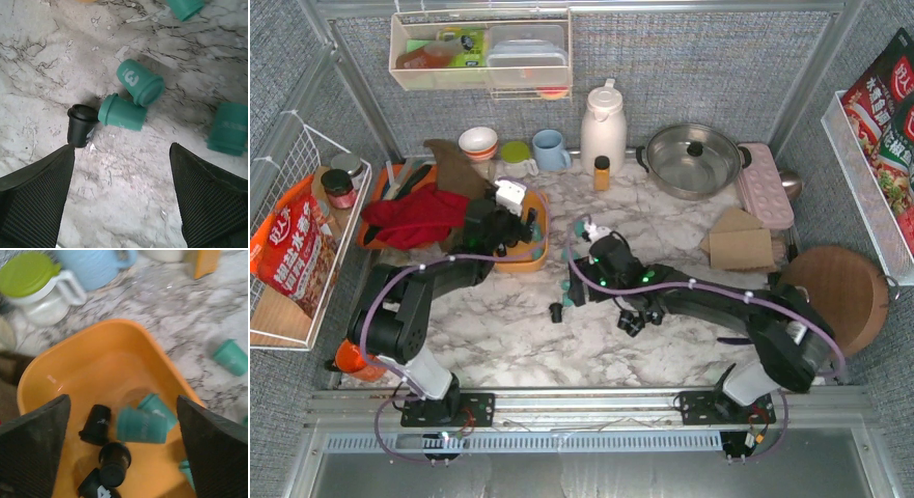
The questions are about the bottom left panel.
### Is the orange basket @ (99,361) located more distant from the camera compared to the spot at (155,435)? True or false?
True.

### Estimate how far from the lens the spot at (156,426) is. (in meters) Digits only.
0.201

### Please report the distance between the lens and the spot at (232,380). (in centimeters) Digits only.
25.4

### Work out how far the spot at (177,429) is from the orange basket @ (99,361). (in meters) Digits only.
0.137

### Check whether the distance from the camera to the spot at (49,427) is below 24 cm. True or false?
True.

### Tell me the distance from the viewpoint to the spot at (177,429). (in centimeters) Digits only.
23.7

